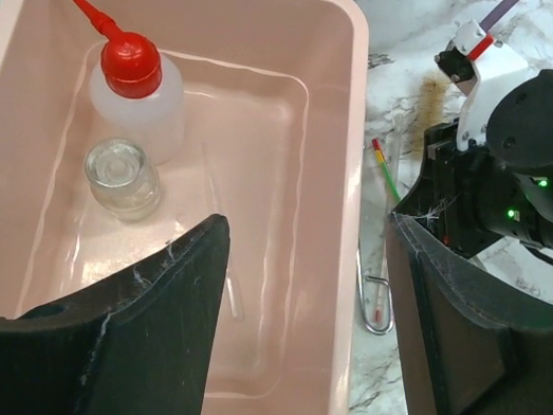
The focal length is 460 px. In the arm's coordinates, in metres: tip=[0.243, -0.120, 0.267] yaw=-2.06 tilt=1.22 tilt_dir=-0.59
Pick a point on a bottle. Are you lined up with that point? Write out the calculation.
Bottle: pixel (135, 86)
Where the gripper would land if lowered straight down: (235, 285)
Gap right in the picture ≈ -0.077 m
Gap up in the picture ≈ 0.100 m
Picture right, in the arm's axes = (cos(yaw), sin(yaw)) = (cos(-2.06), sin(-2.06)) = (-0.470, -0.883)
Picture up, in the arm's axes = (-sin(yaw), cos(yaw)) = (0.883, -0.470)
Move = gap right * picture right + gap up * picture up = -0.077 * (-0.470, -0.883) + 0.100 * (0.883, -0.470) = (0.124, 0.021) m
Target = tip + move = (0.243, -0.120) + (0.124, 0.021) = (0.367, -0.099) m
Length of the move = sqrt(0.124^2 + 0.021^2) = 0.126 m
Lined up (within 0.02 m)? 0.126 >= 0.02, so no
